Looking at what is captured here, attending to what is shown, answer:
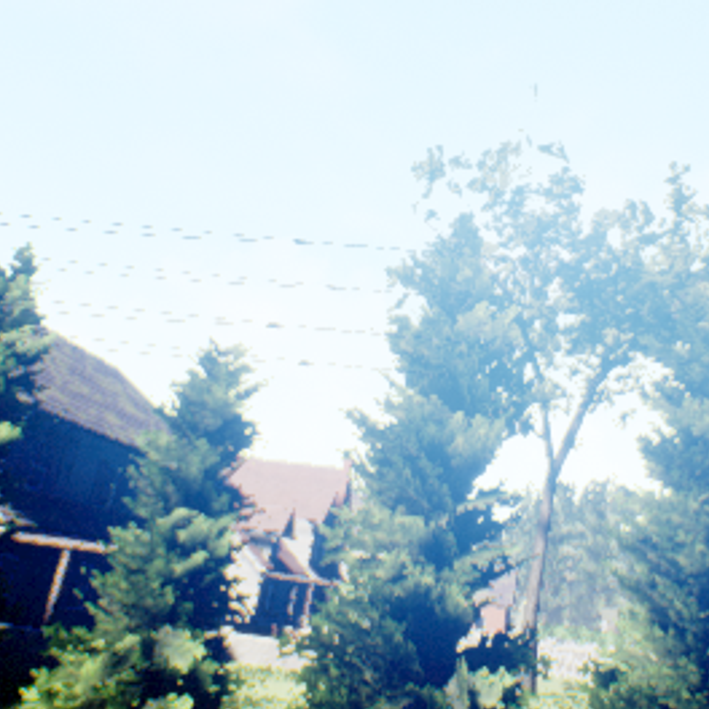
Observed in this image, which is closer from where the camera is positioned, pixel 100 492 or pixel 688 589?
pixel 688 589

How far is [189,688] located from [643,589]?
9080 mm

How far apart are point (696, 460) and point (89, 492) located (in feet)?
78.5

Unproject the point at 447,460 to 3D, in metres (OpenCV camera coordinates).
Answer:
(2.04, 2.10, 18.14)

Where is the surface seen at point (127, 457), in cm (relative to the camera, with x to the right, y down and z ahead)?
(-855, 378, 3709)

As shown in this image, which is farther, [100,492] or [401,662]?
[100,492]

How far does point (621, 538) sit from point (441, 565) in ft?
12.8

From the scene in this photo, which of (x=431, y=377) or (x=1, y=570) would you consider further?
(x=1, y=570)

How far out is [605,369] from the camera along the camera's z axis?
38.3m

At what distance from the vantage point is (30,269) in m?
22.2

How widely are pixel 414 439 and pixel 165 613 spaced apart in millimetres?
6028

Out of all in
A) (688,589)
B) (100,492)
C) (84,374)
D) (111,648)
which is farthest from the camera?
(84,374)

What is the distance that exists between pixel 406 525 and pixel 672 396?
19.4ft

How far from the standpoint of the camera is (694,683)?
15864 millimetres

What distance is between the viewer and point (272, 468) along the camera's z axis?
7107 cm

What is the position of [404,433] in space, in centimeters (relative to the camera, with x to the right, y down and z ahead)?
(124, 164, 1932)

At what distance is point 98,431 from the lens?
3413 centimetres

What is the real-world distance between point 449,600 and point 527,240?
66.0ft

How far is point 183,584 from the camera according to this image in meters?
19.7

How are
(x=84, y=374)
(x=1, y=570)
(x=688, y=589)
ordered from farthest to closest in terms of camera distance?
(x=84, y=374) → (x=1, y=570) → (x=688, y=589)

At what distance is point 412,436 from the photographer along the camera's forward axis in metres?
18.2

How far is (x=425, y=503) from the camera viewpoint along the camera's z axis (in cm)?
1771

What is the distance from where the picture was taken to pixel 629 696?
54.8ft
